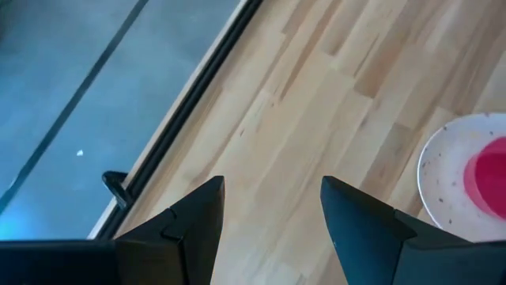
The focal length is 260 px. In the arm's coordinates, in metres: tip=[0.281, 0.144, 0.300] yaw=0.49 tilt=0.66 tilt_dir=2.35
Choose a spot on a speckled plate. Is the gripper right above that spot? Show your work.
Speckled plate: at (461, 138)
Where the gripper would land: (306, 211)
Error right in the picture ≈ 0.238 m
Error up in the picture ≈ 0.103 m
Picture right, in the arm's axes = (cos(yaw), sin(yaw)) = (cos(0.49), sin(0.49)) = (0.882, 0.471)
Picture up, in the arm's axes = (-sin(yaw), cos(yaw)) = (-0.471, 0.882)
Move = error right × picture right + error up × picture up = 0.238 × (0.882, 0.471) + 0.103 × (-0.471, 0.882) = (0.161, 0.203) m
Target = tip + move = (0.281, 0.144) + (0.161, 0.203) = (0.442, 0.347) m
Distance to move = √(0.161² + 0.203²) = 0.259 m
Lined up (within 0.02 m)? 0.259 ≥ 0.02, so no
